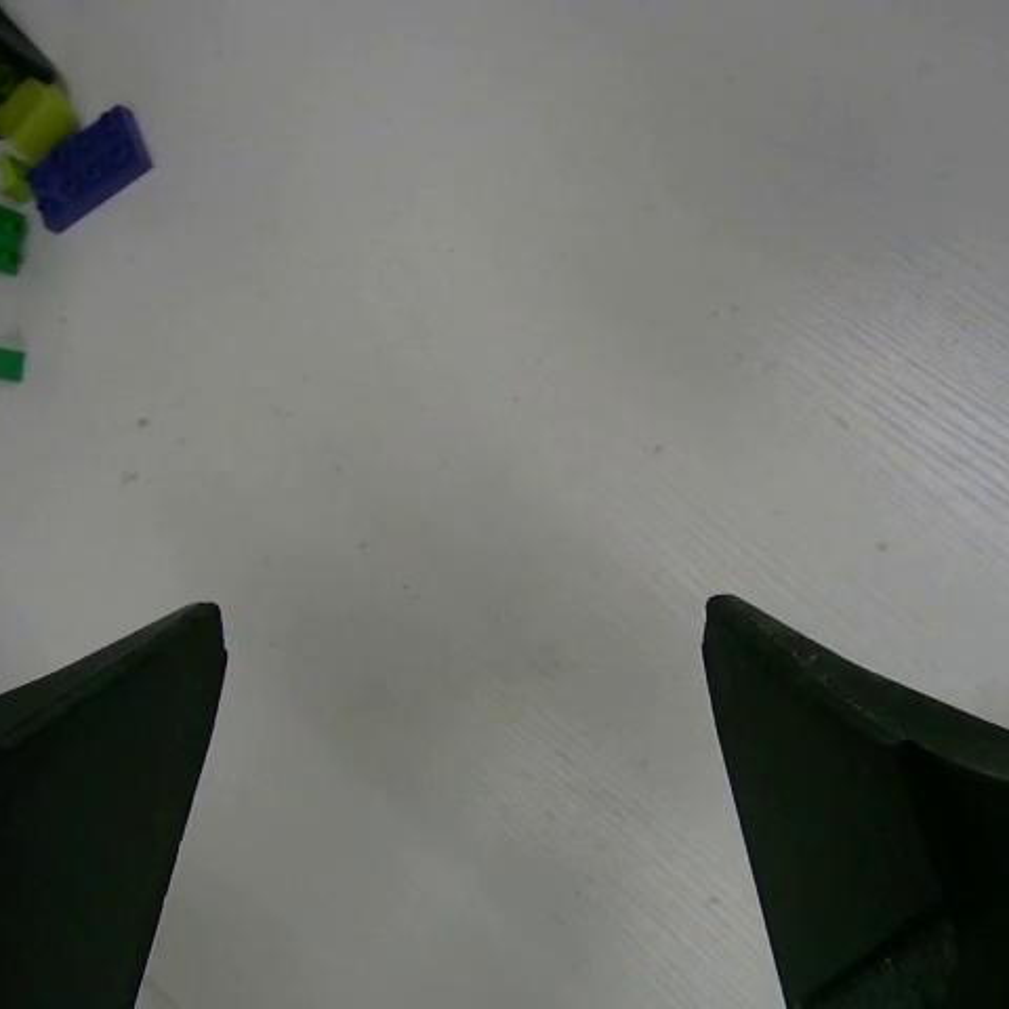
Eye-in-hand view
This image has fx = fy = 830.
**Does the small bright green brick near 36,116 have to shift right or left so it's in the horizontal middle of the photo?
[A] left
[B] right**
B

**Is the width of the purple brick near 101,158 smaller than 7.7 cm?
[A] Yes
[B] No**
A

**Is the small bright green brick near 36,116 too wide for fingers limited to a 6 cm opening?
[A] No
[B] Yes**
A

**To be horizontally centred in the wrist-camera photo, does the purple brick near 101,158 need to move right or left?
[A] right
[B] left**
A

